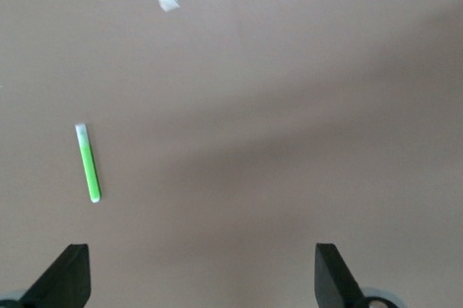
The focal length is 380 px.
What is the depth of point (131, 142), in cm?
61.3
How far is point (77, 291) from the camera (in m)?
0.138
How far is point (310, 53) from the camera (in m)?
0.569
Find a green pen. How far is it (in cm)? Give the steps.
Location: (81, 128)
Opposite edges: (80, 123), (96, 202)
Size in the image = √((96 - 80)² + (202 - 123)²) = 81 px
True size ≈ 13.5 cm
Distance from the camera = focal length × true size / size in the image = 380 × 13.5 / 81 = 63.3 cm
